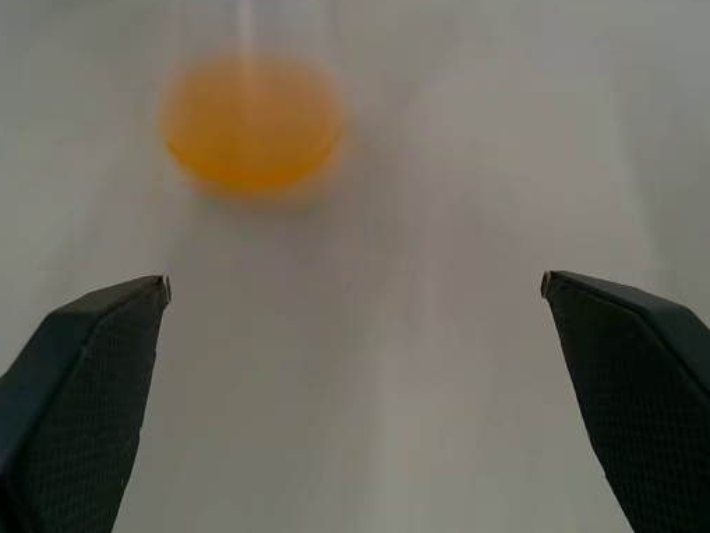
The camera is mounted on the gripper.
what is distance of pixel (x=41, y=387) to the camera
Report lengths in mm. ~60mm.
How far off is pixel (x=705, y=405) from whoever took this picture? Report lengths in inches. ~2.5in.
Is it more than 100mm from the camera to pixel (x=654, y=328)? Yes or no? No.
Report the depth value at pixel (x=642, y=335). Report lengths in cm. ~7.3cm.
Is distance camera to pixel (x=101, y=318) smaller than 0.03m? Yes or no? No.
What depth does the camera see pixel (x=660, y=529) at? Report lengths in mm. ~70mm.
